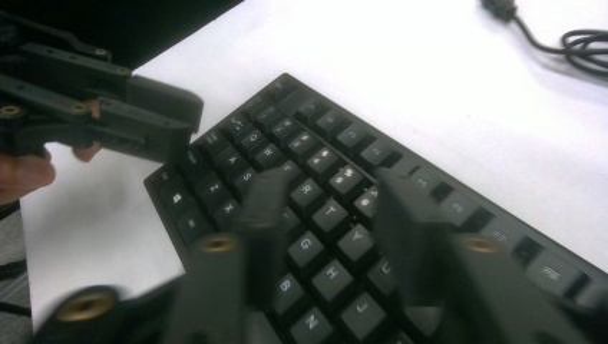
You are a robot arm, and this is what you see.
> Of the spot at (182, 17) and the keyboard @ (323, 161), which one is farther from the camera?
The spot at (182, 17)
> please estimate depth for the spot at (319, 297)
13.1 centimetres
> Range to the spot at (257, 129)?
20.0 centimetres
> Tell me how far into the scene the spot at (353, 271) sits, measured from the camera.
13.4 centimetres
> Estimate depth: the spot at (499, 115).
18.3 centimetres
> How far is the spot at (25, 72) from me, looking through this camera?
16.2 centimetres
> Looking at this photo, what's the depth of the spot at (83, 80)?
17.1 centimetres
